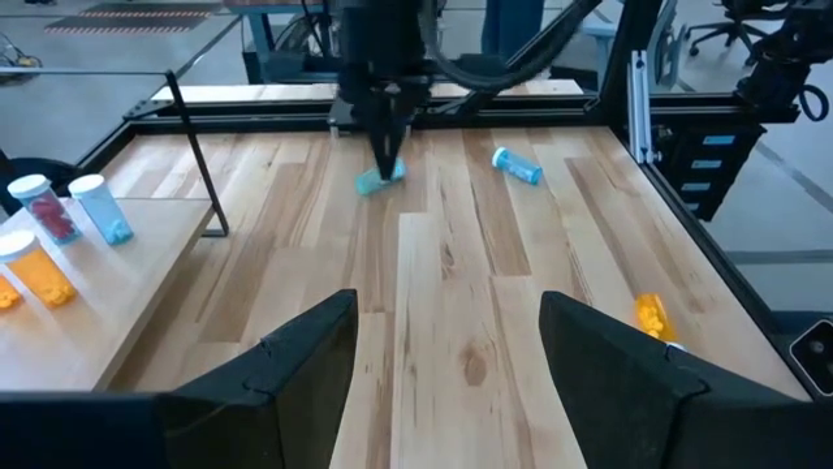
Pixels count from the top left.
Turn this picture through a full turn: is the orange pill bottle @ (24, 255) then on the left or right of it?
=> left
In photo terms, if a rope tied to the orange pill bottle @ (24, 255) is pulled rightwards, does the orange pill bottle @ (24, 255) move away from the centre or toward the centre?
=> toward the centre
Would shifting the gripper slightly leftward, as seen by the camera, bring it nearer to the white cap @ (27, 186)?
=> yes
